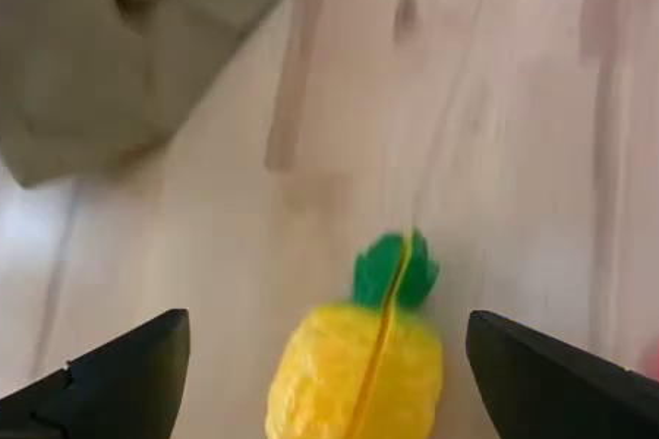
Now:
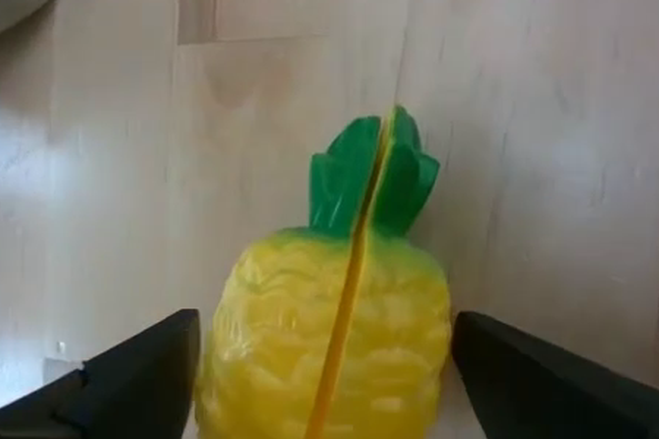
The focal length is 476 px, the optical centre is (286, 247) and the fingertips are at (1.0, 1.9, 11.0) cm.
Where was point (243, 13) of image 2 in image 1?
[312, 155]
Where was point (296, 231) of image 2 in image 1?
[348, 303]
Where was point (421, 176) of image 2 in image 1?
[428, 272]
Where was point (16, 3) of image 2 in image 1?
[153, 126]
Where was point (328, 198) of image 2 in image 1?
[367, 282]
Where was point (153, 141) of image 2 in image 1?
[237, 237]
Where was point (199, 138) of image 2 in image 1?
[274, 236]
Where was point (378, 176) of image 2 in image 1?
[401, 270]
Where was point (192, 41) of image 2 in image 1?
[276, 169]
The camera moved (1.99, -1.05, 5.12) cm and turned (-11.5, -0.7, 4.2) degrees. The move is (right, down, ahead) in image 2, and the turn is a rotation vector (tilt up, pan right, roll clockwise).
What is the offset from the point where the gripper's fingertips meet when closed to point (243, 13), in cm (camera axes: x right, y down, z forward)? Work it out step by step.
Same point in image 1: (312, 155)
Lens distortion: small
With the camera's turn undone = (312, 155) rotated by (11.5, 0.7, -4.2) degrees = (309, 48)
Shift in x = 309 - 243 = 66 px
Pixels from centre = 309 - 286 = 23 px
Depth = (focal length × move right - pixels from centre × move ahead) / shift = (476 × 1.99 - 23 × 5.12) / 66 = (947.24 - 117.76) / 66 = 829.48 / 66 = 12.6 cm
Right of the camera = (x - centre x) × depth / focal length = (243 - 286) × 12.6 / 476 = -1.1 cm
Down from the camera = (y - centre y) × depth / focal length = (13 - 247) × 12.6 / 476 = -6.2 cm
From the fingertips = (right, down, depth) - fingertips = (-1.1, -6.2, 12.6) - (1.0, 1.9, 11.0) = (-2.1, -8.1, 1.6) cm
Between the fingers? no
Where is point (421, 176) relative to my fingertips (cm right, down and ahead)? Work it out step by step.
Same point in image 1: (428, 272)
Lens distortion: small, but the shift is too small to rely on once the turn is undone
Estimated depth ≈ 9.1 cm
Right of the camera = (x - centre x) × depth / focal length = (421 - 286) × 9.1 / 476 = 2.6 cm
Down from the camera = (y - centre y) × depth / focal length = (176 - 247) × 9.1 / 476 = -1.4 cm
From the fingertips = (right, down, depth) - fingertips = (2.6, -1.4, 9.1) - (1.0, 1.9, 11.0) = (1.6, -3.3, -1.9) cm
Between the fingers? no
